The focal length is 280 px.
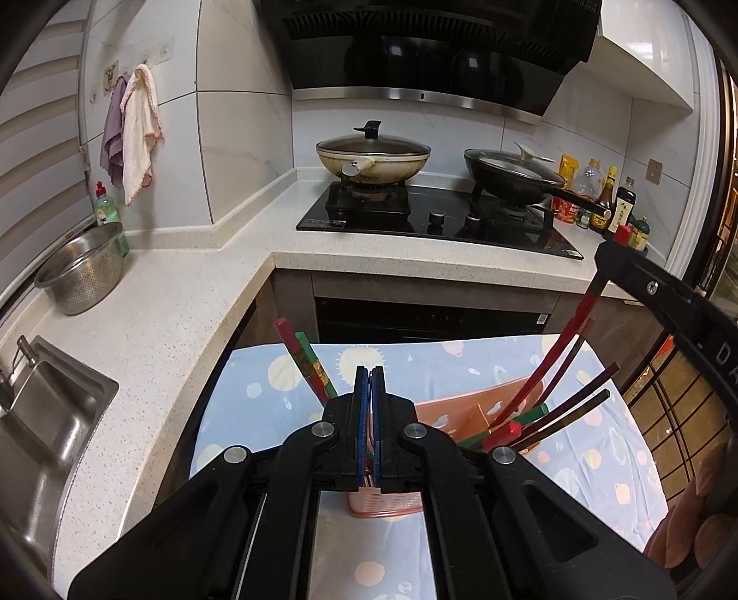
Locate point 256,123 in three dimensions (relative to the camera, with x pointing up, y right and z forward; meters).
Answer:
(0.491, -0.315, 0.635)

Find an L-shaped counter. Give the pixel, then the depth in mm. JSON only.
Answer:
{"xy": [174, 296], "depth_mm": 426}

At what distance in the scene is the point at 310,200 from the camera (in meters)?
0.815

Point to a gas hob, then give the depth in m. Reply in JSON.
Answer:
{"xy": [439, 216], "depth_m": 0.642}

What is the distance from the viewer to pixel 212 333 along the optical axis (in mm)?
364

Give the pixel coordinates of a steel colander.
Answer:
(82,270)

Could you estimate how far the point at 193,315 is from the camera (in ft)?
1.279

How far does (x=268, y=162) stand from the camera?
77.1cm

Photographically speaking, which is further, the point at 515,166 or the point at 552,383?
the point at 515,166

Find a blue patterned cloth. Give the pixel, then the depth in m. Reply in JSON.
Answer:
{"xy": [415, 363], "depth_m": 0.390}

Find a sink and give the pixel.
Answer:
(40, 425)

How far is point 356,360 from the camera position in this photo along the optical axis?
0.391m

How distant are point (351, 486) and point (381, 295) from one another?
1.809 ft

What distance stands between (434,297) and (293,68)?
2.758ft

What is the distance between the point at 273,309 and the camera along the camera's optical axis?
63.0cm

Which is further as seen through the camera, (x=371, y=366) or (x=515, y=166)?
(x=515, y=166)

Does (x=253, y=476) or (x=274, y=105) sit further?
(x=274, y=105)

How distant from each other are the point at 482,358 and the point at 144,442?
47.6 centimetres

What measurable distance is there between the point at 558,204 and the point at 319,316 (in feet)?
2.996

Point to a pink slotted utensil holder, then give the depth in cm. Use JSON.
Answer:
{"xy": [443, 415], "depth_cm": 22.6}

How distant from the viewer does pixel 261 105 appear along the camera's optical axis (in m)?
0.635

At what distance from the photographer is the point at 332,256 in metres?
0.556

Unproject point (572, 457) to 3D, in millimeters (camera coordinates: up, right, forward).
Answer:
(-219, 283, 274)
